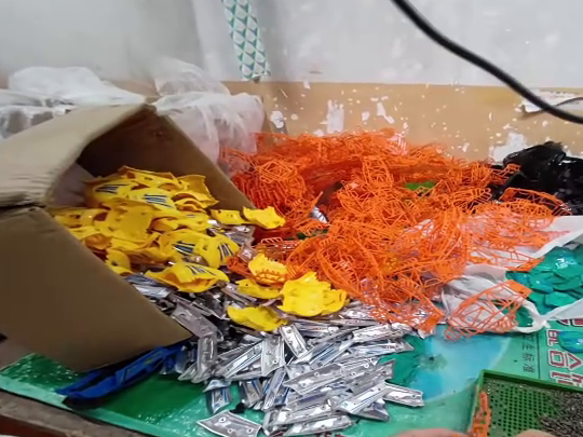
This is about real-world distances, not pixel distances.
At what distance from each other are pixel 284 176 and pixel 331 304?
356 mm

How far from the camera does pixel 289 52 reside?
93.8 cm

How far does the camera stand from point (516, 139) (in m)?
0.76

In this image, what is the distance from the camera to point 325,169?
0.77 m

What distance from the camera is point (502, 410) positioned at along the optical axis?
0.26 m

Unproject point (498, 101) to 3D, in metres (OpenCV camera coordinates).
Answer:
(0.463, -0.361, 0.748)

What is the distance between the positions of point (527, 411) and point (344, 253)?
35.1 centimetres

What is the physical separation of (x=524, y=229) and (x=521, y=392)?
351 mm

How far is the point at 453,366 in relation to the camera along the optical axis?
0.34 meters

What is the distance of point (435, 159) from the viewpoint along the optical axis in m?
0.76

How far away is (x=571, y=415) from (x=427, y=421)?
14.1cm

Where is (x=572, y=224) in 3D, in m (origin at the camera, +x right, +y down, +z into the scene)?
(0.467, 0.001, 0.479)

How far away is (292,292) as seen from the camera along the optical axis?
45.0 centimetres

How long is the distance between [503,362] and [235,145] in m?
0.69

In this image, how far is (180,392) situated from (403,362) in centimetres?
24.6

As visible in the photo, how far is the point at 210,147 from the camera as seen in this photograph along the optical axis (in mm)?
707

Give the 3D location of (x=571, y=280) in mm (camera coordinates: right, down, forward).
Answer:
(415, 116, 412)

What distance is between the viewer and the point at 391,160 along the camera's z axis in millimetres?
756
